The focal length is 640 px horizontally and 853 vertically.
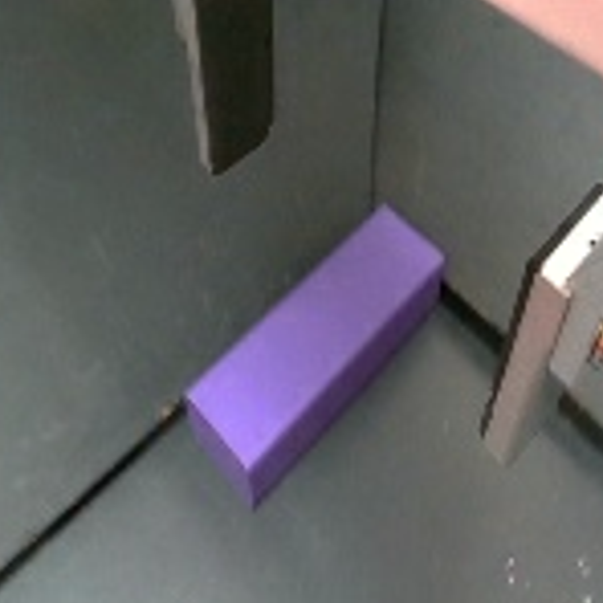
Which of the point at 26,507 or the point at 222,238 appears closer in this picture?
the point at 26,507

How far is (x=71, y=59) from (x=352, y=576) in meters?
0.151

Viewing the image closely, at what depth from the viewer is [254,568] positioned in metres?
0.200

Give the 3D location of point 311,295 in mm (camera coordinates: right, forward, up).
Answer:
(4, 233, 1)

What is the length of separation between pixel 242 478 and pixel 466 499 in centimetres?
7.6

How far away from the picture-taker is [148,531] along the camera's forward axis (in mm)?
206

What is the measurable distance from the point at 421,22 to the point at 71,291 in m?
0.158

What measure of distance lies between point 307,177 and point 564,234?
146 millimetres

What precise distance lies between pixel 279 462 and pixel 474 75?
13.5 cm

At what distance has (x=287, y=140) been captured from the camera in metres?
0.248

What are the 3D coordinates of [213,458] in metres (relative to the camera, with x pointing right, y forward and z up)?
(-0.030, 0.220, -0.041)

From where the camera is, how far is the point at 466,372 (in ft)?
0.790

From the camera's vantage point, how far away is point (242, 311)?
23.7 centimetres

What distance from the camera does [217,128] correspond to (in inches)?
7.05

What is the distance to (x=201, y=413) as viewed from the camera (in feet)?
0.678

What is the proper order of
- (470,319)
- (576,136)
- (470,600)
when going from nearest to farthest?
(470,600), (576,136), (470,319)

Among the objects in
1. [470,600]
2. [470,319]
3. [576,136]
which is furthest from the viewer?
[470,319]

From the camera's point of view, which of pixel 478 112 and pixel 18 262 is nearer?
pixel 18 262

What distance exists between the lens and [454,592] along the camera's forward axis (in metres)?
0.196

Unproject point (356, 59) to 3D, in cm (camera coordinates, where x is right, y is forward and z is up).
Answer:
(2.2, 26.6, 7.3)

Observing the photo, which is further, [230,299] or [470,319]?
[470,319]

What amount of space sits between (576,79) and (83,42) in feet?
0.554

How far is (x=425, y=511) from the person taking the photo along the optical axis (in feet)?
0.691
